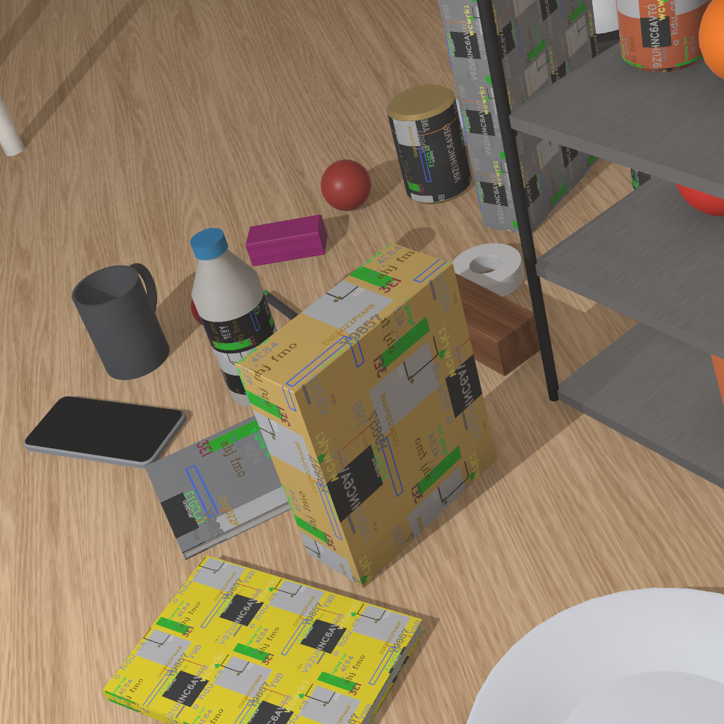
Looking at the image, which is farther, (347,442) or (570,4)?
(570,4)

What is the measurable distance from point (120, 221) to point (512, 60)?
0.557m

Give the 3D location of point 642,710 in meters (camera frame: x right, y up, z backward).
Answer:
(0.179, -0.222, -0.758)

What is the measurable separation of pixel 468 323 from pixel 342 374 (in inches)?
10.71

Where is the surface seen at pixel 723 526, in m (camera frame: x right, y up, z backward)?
(0.263, -0.120, -0.862)

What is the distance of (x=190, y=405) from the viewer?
1.123 meters

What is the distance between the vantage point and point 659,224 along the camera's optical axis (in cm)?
92.7

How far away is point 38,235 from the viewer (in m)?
1.462

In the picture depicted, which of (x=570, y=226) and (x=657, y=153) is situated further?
(x=570, y=226)

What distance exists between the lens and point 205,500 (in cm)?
100.1

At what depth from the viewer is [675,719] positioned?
0.748m

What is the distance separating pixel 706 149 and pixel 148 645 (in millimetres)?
530

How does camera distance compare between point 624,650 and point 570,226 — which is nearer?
point 624,650

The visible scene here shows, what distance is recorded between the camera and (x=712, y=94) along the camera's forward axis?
80.1 cm

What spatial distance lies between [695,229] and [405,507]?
30.8 cm

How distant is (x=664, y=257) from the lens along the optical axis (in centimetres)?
89.3

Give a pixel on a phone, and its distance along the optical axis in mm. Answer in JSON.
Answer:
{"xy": [106, 431], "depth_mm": 1109}

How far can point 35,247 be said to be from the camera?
1.439 m
